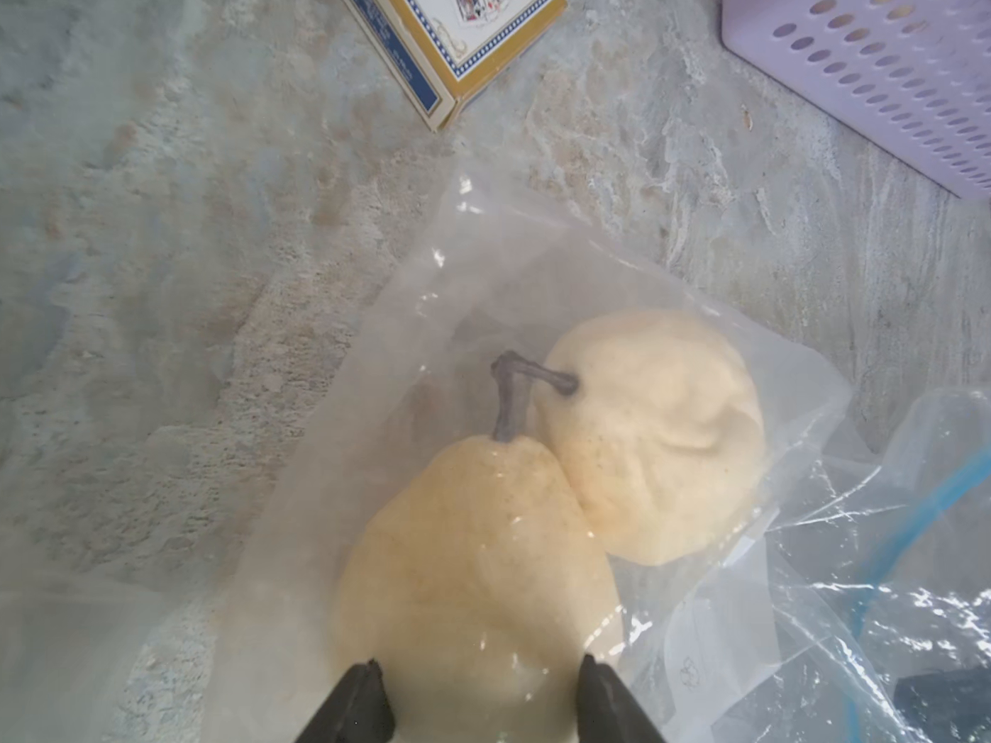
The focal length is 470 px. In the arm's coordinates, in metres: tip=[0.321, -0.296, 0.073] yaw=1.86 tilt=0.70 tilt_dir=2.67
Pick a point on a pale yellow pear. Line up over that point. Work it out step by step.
Pale yellow pear: at (468, 591)
Where the gripper would land: (483, 679)
Offset right in the picture ≈ -0.006 m
Offset up in the picture ≈ 0.019 m
Picture right, in the arm's axes = (cos(yaw), sin(yaw)) = (cos(1.86), sin(1.86)) = (-0.285, 0.958)
Picture up, in the arm's axes = (-sin(yaw), cos(yaw)) = (-0.958, -0.285)
Move = offset right × picture right + offset up × picture up = -0.006 × (-0.285, 0.958) + 0.019 × (-0.958, -0.285) = (-0.016, -0.011) m
Goal = tip + move = (0.321, -0.296) + (-0.016, -0.011) = (0.305, -0.307) m
Distance to move = √((-0.016)² + (-0.011)²) = 0.019 m
Lined up before the move (within 0.02 m)? 0.019 < 0.02, so yes
